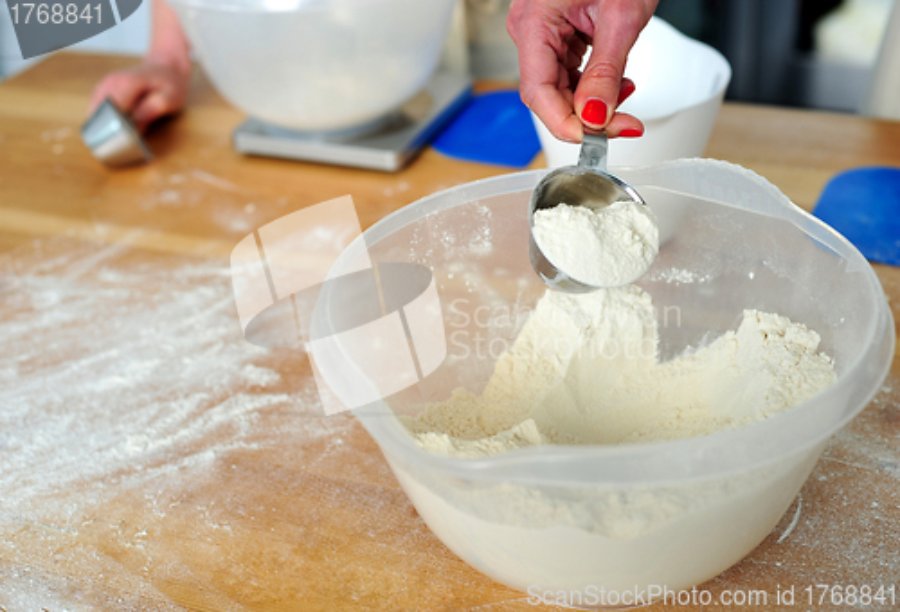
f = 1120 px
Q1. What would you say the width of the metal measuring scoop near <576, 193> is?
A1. about 6.5 cm

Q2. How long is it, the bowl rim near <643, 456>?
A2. about 24.8 cm

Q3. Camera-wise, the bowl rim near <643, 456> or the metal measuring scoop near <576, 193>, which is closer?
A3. the bowl rim

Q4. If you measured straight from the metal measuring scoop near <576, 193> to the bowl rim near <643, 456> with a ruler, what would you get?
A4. about 21.5 cm

